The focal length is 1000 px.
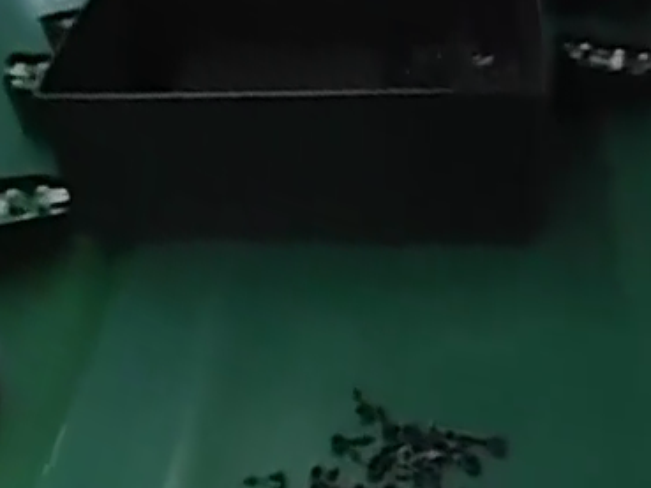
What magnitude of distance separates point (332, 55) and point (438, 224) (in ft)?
0.468

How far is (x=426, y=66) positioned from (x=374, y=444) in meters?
0.243

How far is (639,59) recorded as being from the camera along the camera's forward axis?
21.63 inches

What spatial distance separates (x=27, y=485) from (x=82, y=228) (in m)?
0.137

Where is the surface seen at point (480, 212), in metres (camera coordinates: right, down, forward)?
(0.075, -0.015, 0.481)

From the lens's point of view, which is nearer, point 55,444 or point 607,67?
point 55,444

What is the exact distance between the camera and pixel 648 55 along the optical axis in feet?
1.816

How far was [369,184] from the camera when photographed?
472 millimetres

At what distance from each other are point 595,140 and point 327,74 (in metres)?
0.162

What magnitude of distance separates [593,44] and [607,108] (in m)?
0.056

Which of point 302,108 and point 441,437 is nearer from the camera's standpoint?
point 441,437

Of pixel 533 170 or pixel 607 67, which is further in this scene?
pixel 607 67

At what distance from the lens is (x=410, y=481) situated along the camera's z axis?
1.271 ft

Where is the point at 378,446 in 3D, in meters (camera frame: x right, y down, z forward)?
(0.021, 0.082, 0.403)

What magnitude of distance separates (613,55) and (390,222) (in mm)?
170

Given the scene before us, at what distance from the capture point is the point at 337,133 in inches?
17.74

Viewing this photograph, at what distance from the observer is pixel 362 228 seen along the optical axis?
1.600 feet

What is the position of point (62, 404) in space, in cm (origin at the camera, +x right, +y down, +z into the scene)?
(-11.4, 7.0, 44.2)

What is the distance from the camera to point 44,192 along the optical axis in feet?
1.672

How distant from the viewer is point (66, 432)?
1.431ft

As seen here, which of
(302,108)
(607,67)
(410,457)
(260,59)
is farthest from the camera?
(260,59)

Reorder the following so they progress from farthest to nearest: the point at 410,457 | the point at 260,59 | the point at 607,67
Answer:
the point at 260,59
the point at 607,67
the point at 410,457

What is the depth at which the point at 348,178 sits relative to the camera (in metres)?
0.470
